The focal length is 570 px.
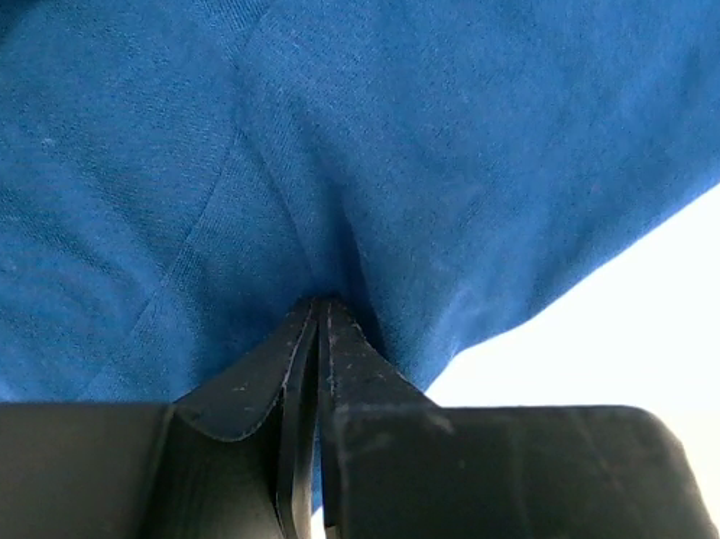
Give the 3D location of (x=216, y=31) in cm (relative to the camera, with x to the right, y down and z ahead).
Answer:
(-3.1, -5.1, 11.7)

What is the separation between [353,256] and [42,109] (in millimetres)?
80

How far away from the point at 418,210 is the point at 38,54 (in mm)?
93

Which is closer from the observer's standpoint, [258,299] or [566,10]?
[566,10]

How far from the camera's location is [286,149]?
125 millimetres

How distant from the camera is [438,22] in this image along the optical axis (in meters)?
0.117

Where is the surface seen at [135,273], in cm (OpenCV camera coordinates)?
(-5.6, 0.1, 13.8)

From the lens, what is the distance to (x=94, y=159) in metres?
0.128

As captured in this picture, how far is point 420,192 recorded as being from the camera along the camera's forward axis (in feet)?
0.424

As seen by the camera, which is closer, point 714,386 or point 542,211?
point 542,211

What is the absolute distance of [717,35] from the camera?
4.74 inches

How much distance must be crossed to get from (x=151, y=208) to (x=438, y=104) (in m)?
0.071

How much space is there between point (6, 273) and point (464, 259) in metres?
0.114

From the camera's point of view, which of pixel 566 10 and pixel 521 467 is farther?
pixel 566 10

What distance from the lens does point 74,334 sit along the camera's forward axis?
0.473 feet

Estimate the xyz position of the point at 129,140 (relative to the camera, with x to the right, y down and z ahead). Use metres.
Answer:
(-0.053, -0.029, 0.126)

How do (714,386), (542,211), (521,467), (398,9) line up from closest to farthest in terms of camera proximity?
(521,467)
(398,9)
(542,211)
(714,386)

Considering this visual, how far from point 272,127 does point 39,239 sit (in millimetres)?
65

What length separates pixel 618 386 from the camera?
159 millimetres

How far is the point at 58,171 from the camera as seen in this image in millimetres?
129

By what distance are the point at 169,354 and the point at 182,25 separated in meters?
0.080

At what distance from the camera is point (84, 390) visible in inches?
5.87

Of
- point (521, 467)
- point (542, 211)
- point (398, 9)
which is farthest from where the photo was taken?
point (542, 211)
